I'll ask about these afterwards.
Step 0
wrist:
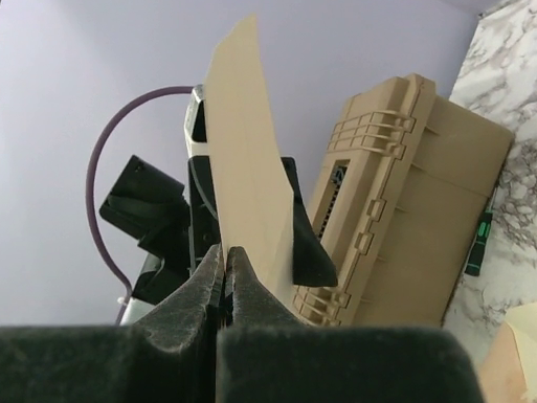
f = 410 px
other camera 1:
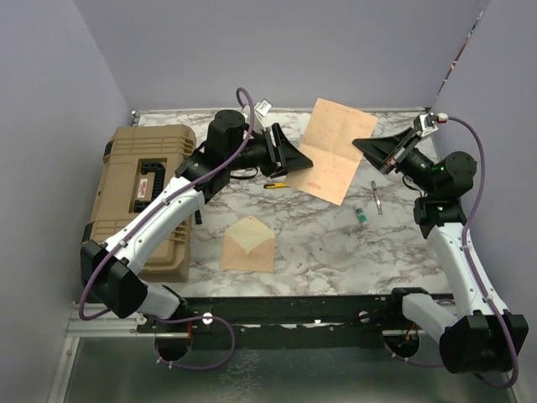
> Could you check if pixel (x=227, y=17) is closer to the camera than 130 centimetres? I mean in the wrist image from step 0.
Yes.
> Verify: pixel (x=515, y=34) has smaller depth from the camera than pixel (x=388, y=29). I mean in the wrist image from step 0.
Yes.
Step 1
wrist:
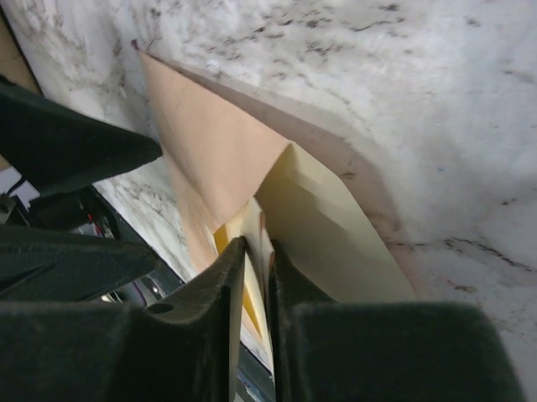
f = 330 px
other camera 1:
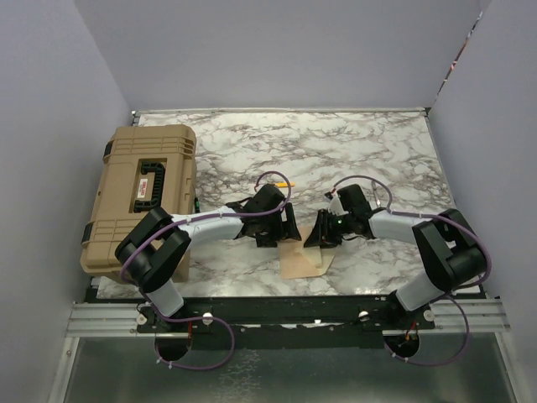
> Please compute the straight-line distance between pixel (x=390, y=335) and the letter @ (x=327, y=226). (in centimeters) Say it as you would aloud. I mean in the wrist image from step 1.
Eight centimetres.
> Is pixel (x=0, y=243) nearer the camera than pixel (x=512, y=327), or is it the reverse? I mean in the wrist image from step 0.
Pixel (x=512, y=327).
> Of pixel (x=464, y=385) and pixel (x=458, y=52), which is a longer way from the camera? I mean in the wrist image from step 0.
Pixel (x=458, y=52).
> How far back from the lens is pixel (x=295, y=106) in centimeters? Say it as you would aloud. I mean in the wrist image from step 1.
Ten centimetres.
